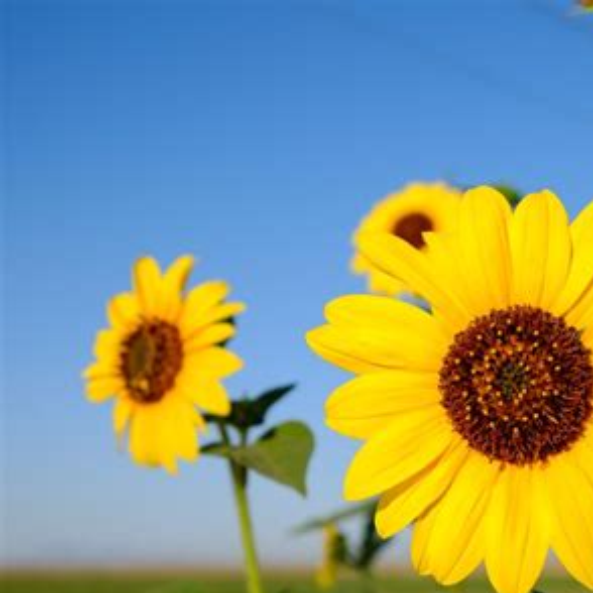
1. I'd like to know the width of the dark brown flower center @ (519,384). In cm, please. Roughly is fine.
3
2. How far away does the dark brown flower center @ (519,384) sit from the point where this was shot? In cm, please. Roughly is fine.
39
